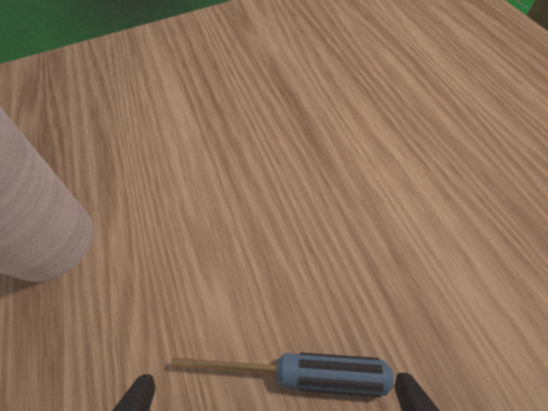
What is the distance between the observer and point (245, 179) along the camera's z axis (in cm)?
21.6

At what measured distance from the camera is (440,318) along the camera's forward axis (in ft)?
0.544

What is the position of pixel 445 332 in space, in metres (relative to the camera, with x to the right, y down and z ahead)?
(0.082, 0.061, 0.162)

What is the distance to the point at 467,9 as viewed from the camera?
0.953ft

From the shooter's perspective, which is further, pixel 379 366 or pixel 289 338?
pixel 289 338

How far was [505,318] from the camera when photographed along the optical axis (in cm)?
16.4

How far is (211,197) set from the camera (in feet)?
0.692

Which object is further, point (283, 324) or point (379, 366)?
point (283, 324)

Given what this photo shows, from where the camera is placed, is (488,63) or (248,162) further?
(488,63)

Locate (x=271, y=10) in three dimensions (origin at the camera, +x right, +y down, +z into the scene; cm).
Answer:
(-0.3, -17.9, 31.0)

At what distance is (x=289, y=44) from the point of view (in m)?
0.283

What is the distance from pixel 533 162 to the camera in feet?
0.682

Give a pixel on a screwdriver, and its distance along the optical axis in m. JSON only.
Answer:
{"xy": [316, 372], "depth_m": 0.144}

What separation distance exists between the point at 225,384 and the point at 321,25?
283 mm

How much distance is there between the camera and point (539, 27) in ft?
0.892

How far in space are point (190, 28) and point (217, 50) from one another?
4.4 centimetres

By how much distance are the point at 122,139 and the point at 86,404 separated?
16.4 centimetres

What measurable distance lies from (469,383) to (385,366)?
0.042 metres
